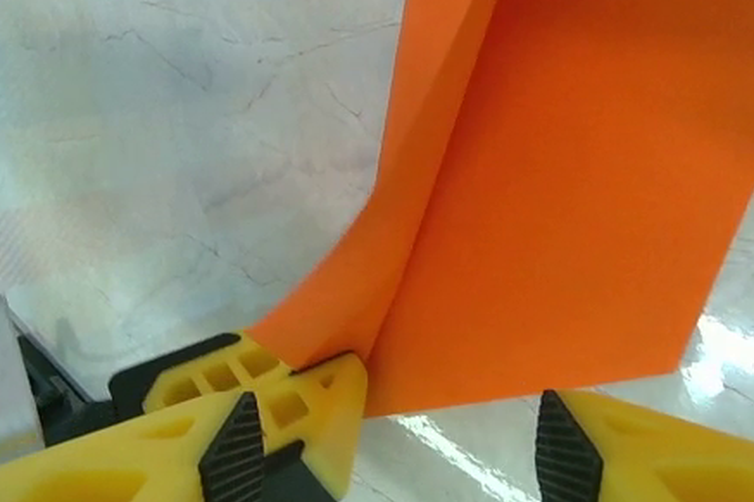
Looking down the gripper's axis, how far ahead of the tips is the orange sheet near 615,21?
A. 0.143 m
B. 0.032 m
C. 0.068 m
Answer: C. 0.068 m
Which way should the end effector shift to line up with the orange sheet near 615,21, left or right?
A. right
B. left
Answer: A. right
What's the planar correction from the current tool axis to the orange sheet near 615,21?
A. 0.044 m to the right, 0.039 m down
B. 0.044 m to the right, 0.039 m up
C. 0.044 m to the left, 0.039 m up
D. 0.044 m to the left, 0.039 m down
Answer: B. 0.044 m to the right, 0.039 m up
